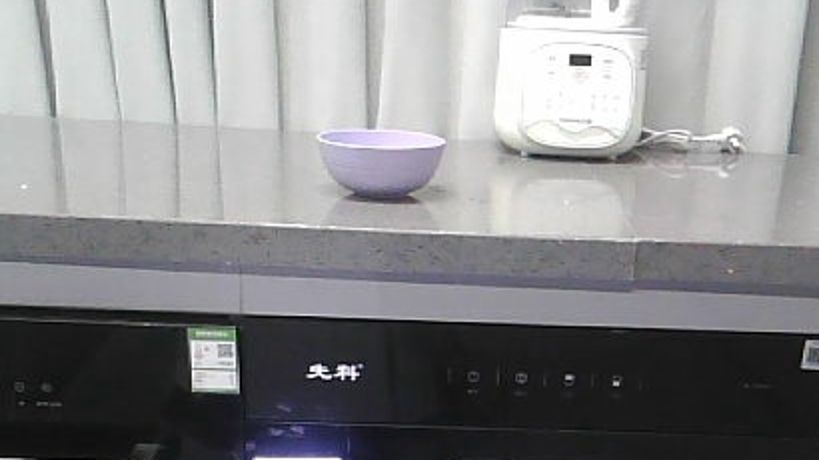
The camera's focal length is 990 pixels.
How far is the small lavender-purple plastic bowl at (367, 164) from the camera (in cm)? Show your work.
Real span: about 11.5 cm
Endpoints: (324, 164), (438, 164)
Apparent span = 438 - 324 = 114 px
Depth = focal length * real span / apparent span = 990 * 11.5 / 114 = 99.9 cm
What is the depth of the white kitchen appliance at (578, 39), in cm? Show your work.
Real span: about 18.8 cm
Endpoints: (502, 35), (646, 43)
Apparent span = sqrt((646 - 502)^2 + (43 - 35)^2) = 144 px
Depth = focal length * real span / apparent span = 990 * 18.8 / 144 = 129.2 cm
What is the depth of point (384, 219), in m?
0.950
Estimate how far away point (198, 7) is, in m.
1.428
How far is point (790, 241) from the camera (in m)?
0.941
